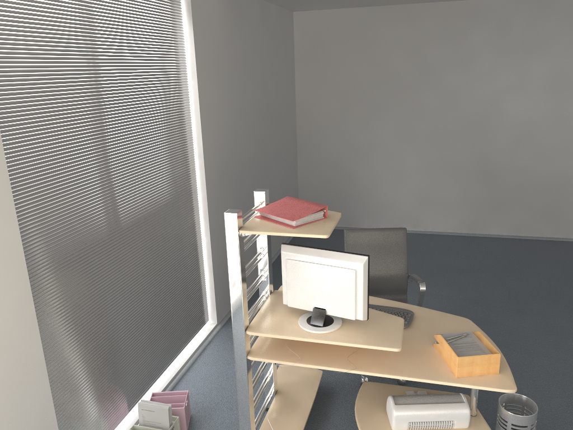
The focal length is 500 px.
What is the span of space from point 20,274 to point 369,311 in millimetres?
1838

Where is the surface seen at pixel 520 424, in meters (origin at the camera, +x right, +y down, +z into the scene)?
(1.31, 1.17, 2.78)

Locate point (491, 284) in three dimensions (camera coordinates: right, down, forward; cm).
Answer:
(217, 74, 526)

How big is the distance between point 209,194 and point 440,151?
3.62 m

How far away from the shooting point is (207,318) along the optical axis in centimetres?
450

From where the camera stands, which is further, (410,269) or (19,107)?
(410,269)

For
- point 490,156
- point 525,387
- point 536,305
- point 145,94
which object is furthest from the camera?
point 490,156

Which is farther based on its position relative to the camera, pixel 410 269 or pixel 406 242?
pixel 410 269

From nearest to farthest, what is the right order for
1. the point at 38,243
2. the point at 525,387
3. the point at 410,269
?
1. the point at 38,243
2. the point at 525,387
3. the point at 410,269

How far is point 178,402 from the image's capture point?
3.34m

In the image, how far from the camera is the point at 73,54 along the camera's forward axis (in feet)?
8.74

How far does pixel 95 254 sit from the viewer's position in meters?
2.92

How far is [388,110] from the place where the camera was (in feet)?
21.7

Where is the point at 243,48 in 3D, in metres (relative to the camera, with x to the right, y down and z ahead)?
(-0.42, -1.64, 4.89)

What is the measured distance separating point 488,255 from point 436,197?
3.58 feet

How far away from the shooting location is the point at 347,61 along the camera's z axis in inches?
259

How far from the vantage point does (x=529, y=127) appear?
245 inches

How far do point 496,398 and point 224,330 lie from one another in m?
2.31

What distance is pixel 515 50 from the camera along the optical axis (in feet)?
19.8

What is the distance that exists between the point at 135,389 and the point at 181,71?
2.35 meters

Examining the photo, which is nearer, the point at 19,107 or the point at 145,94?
the point at 19,107

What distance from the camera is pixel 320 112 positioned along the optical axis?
6859 mm

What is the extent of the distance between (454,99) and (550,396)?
157 inches
